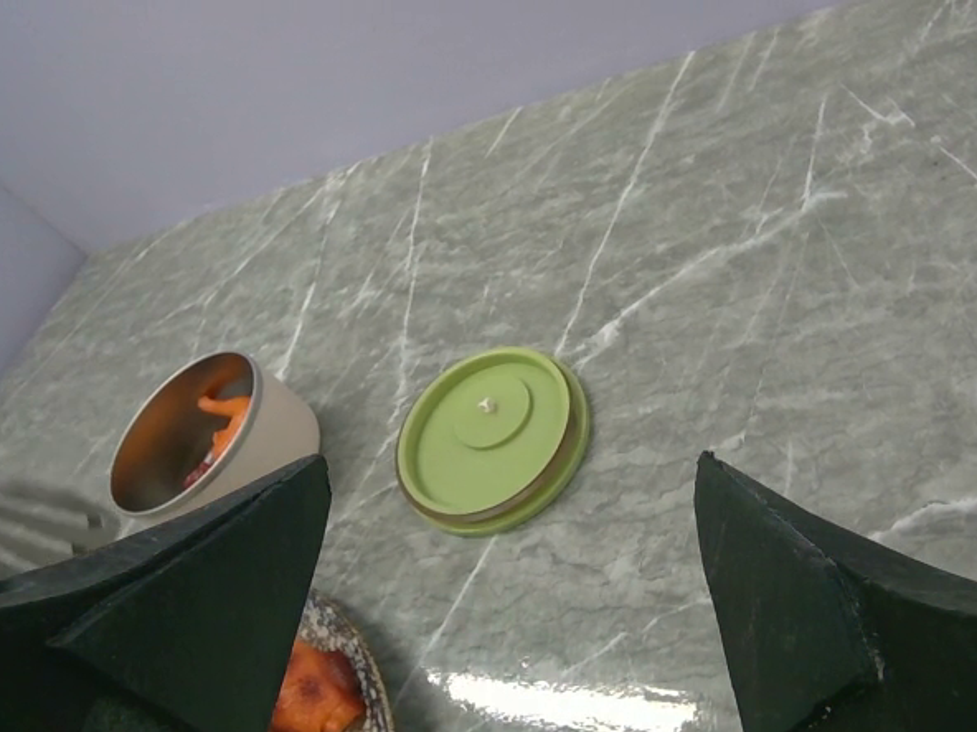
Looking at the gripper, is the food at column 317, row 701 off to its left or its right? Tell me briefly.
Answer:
Left, that's it.
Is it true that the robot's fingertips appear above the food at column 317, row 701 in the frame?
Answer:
Yep.
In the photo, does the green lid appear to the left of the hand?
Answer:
Yep
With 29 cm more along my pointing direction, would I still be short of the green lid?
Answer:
Nope
